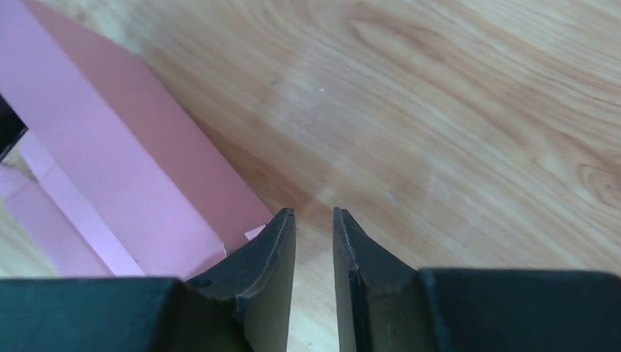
**Does the surface at (x=27, y=248) lie beyond 50 centimetres of the camera?**
nope

**Guess how far the surface at (x=490, y=167) is from the lens. I need it in cm. Reply in plain English.**
16.5 centimetres, roughly.

**In terms of distance to the camera, which is greater: the surface at (x=362, y=43) or the surface at (x=105, y=258)? Reply in plain English.**
The surface at (x=105, y=258) is the farther one.

**What is the distance between the camera and the surface at (x=115, y=84) (cm)? Reply in plain English.**
Looks like 13.3 centimetres.

**Using depth, how far is the surface at (x=105, y=258) from the surface at (x=27, y=248) (cm)? Reply in plain English.**
Somewhere around 8.6 centimetres.

**Which is the far one, the surface at (x=360, y=47) or the surface at (x=11, y=262)? Reply in plain English.**
It would be the surface at (x=11, y=262).

